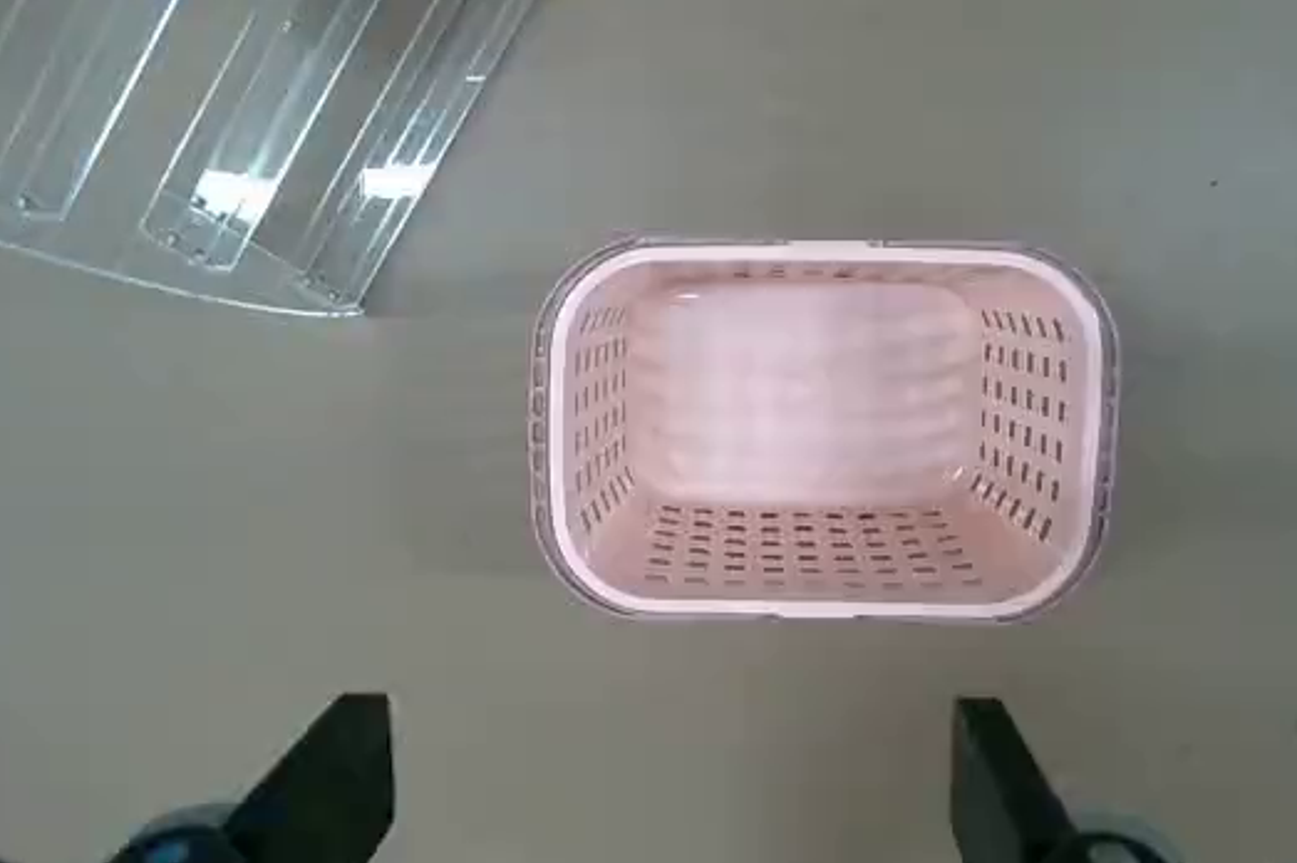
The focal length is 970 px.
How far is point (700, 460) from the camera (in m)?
0.670
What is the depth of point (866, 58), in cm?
63.6
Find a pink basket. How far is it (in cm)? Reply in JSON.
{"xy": [792, 430], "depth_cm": 66.7}
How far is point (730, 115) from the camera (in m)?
0.642
